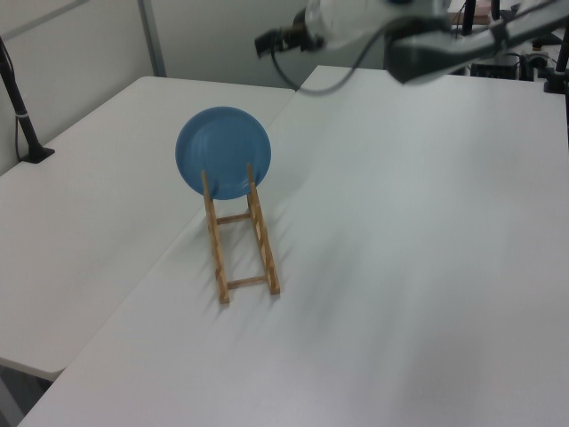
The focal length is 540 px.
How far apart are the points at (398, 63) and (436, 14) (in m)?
0.08
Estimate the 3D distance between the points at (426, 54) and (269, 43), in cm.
26.7
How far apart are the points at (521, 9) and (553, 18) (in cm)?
4.8
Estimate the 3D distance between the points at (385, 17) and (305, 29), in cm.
18.7
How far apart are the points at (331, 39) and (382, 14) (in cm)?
11.9
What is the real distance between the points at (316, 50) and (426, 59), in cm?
19.0
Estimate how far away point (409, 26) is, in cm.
78.6
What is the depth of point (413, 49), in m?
0.79
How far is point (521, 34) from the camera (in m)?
0.78
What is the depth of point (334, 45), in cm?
83.7
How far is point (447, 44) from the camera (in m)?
0.79
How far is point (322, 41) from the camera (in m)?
0.84
